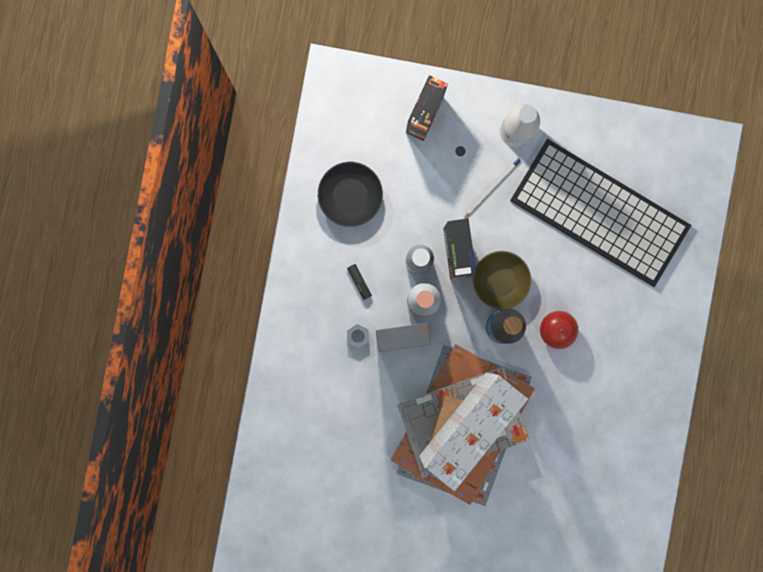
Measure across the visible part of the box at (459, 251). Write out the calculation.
Physical size ≈ 9.6 cm
Edges: (455, 220), (463, 277)
Apparent size = √((463 - 455)² + (277 - 220)²) = 58 px
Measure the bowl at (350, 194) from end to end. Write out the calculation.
Physical size ≈ 11.6 cm
Edges: (350, 161), (350, 226)
Apparent size = 226 - 161 = 65 px
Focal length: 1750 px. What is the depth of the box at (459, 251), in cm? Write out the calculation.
Depth = focal length · physical size / apparent size = 1750 · 9.6 / 58 = 289.7 cm
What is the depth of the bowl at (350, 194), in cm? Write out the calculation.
Depth = focal length · physical size / apparent size = 1750 · 11.6 / 65 = 312.3 cm
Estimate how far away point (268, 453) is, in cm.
311.7
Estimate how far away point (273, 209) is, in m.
4.07
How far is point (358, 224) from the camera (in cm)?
309.7
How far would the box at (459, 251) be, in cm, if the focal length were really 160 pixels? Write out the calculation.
Depth = focal length · physical size / apparent size = 160 · 9.6 / 58 = 26.5 cm
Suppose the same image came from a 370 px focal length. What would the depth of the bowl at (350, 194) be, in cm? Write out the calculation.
Depth = focal length · physical size / apparent size = 370 · 11.6 / 65 = 66.0 cm
